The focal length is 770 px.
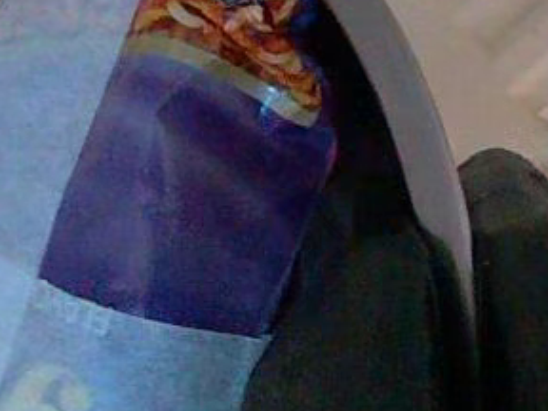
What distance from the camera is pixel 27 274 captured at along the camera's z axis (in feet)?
0.34

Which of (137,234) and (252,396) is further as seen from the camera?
(137,234)

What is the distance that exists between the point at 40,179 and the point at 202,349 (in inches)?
1.25

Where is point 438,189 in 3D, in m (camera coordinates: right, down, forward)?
(0.017, -0.002, 0.078)

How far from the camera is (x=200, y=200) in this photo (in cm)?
10.3

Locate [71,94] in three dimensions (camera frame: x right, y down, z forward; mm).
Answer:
(-27, -15, 109)

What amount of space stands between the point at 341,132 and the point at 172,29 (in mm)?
27

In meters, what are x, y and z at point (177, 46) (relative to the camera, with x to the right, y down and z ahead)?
(-0.013, -0.022, 0.106)

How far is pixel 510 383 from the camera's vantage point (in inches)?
2.46

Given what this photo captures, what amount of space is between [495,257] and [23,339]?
63 millimetres

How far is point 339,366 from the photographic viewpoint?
63mm

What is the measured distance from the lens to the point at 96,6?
4.38 inches

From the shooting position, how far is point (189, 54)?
0.11m

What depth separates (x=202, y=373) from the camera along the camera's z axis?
0.329 feet

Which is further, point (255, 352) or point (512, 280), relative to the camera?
point (255, 352)

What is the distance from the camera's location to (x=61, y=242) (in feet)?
0.34

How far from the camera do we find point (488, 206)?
0.08 metres

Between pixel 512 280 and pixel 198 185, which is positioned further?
pixel 198 185

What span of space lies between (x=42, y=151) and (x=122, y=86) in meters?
0.01

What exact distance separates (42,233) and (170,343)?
2.3 cm

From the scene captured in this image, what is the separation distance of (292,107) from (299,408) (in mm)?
53
